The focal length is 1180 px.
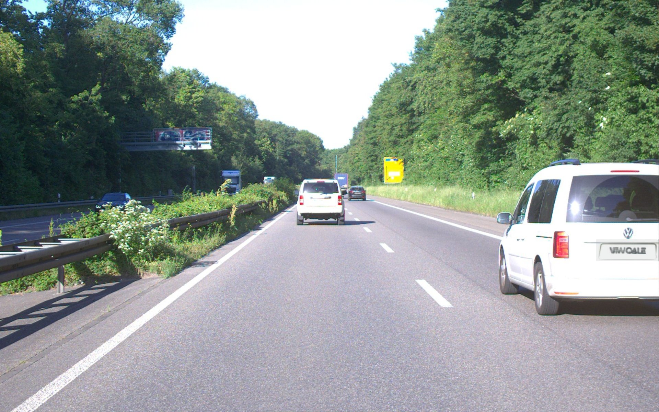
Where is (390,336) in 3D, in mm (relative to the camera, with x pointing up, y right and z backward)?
(-1346, 635, -11851)

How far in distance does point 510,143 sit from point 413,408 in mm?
70341

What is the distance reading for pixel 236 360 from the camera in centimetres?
1015

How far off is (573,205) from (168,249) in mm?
9909

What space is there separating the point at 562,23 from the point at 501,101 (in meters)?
16.8

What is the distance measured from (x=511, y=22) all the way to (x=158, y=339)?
5561 centimetres

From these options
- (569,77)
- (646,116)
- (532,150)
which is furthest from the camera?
(532,150)

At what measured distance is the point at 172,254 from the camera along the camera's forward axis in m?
21.0

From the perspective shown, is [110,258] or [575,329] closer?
[575,329]

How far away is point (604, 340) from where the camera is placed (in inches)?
466

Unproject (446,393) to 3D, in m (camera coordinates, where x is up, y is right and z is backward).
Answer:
(-1.40, 0.88, -8.66)

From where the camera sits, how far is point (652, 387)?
898 cm

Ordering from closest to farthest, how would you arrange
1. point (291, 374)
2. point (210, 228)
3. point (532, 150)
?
point (291, 374), point (210, 228), point (532, 150)

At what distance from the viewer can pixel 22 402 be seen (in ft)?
26.9

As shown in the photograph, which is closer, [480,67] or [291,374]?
[291,374]

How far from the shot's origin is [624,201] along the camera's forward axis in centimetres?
1224

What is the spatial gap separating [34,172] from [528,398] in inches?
2652

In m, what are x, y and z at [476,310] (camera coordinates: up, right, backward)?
(-1.31, 1.81, -14.27)

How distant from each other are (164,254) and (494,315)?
28.4ft

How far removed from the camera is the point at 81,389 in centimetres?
868

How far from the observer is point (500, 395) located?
8524mm

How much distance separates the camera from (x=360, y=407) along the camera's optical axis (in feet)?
26.7

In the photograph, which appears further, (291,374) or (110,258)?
(110,258)
